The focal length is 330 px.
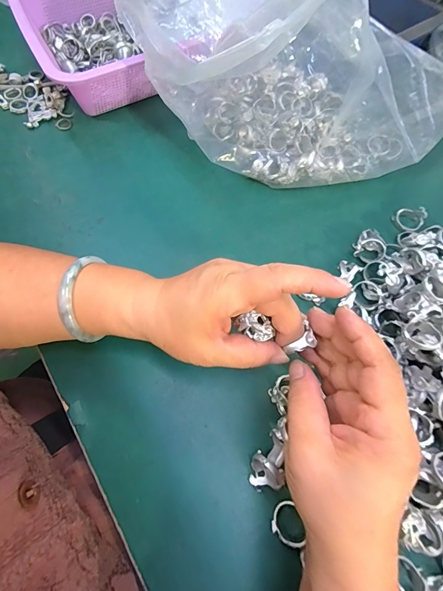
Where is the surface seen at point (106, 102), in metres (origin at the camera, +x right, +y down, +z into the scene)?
(-0.142, -0.240, 0.355)

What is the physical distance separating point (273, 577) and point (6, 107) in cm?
53.1

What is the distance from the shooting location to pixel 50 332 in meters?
0.257

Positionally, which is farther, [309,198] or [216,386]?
[309,198]

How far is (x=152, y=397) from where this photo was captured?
0.961 feet

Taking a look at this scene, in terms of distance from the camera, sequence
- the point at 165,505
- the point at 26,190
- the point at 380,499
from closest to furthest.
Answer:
the point at 380,499, the point at 165,505, the point at 26,190

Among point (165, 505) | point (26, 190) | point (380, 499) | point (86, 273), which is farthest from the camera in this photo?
point (26, 190)

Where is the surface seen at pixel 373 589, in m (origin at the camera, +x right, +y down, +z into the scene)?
(0.069, 0.136, 0.202)

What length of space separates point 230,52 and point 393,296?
0.254 meters

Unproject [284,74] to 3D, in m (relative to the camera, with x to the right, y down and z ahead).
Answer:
(0.074, -0.263, 0.364)

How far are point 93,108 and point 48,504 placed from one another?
0.381 meters

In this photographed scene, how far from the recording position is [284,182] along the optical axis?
36.2cm

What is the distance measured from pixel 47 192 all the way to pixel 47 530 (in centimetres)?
29.3

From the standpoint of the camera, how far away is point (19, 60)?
381 mm

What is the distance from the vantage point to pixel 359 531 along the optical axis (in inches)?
7.89

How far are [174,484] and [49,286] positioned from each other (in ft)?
0.577

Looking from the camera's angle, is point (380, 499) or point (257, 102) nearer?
point (380, 499)

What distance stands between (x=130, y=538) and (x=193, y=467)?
0.061m

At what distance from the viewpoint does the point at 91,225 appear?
331 mm

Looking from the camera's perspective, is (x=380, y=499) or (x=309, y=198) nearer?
(x=380, y=499)

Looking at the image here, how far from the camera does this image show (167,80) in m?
0.280

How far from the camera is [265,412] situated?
301 millimetres

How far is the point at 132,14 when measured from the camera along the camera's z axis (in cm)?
25.7
